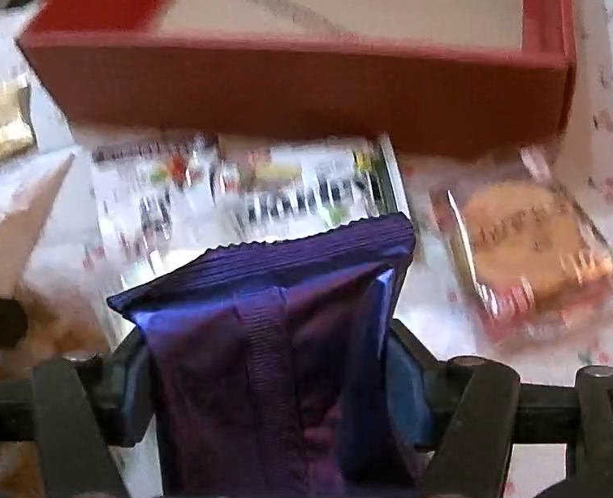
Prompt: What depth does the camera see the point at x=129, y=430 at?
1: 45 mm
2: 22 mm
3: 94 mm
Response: 3: 94 mm

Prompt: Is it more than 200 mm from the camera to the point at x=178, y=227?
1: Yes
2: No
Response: 1: Yes

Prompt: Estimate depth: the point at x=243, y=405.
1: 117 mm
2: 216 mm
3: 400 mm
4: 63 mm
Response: 1: 117 mm

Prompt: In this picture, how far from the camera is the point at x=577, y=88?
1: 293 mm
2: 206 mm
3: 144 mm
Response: 1: 293 mm

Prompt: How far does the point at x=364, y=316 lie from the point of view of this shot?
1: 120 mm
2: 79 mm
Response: 1: 120 mm

